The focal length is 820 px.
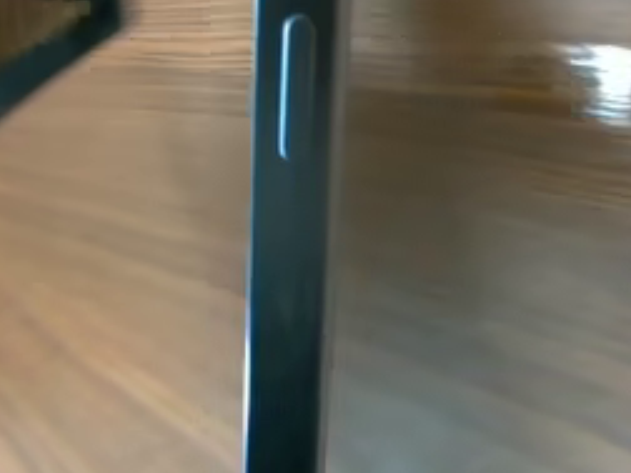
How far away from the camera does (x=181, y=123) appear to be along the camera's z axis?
0.32 m

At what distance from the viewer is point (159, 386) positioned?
0.35m

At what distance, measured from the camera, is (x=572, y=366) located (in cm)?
20.2

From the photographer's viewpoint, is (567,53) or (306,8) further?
(567,53)

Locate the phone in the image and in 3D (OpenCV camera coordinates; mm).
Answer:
(286, 173), at (-3, -5, 70)

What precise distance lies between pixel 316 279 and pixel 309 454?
0.64 inches

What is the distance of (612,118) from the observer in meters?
0.19

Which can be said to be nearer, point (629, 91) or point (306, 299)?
point (306, 299)

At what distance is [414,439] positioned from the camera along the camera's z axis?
24.0cm

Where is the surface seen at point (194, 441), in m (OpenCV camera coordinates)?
(-0.050, 0.084, 0.330)

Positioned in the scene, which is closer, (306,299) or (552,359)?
(306,299)

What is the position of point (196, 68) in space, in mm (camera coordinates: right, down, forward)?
(-46, -65, 314)

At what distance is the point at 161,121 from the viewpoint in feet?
1.10

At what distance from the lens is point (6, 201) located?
18.39 inches

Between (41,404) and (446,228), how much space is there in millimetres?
303

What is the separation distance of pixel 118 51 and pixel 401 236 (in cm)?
18.4

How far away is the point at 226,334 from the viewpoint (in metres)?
0.31
